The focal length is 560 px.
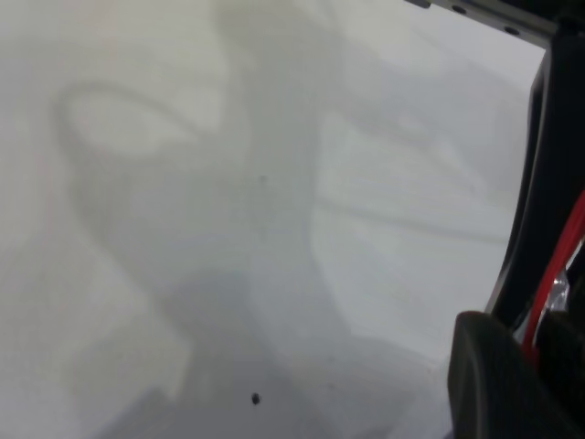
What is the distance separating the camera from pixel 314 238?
29.9 centimetres

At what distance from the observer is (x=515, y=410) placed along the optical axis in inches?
3.41

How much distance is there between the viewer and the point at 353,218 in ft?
1.048

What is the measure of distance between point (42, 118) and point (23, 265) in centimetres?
6.6

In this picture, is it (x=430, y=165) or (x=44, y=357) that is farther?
(x=430, y=165)

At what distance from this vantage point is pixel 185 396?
0.230 meters

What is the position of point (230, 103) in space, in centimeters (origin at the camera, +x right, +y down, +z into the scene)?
(-3.6, -6.5, 29.7)

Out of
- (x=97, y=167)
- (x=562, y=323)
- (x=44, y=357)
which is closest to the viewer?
(x=562, y=323)

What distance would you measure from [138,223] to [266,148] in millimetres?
86

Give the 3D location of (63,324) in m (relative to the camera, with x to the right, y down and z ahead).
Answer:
(-0.089, 0.037, 0.213)

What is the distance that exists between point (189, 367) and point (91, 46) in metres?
0.155

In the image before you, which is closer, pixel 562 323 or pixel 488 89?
pixel 562 323

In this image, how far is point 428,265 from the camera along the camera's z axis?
0.344 metres

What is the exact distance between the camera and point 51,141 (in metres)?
0.236

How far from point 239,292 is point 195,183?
56 mm

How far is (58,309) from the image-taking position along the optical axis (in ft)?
0.702

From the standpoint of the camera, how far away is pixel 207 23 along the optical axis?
30.8cm

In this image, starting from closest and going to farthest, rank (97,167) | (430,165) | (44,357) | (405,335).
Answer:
(44,357) → (97,167) → (405,335) → (430,165)

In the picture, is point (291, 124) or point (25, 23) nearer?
point (25, 23)

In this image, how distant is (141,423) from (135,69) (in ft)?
0.534

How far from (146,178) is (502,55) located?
34.1 centimetres

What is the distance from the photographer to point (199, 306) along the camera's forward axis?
248 millimetres

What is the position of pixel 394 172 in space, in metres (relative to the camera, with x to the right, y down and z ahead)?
(0.060, -0.034, 0.351)
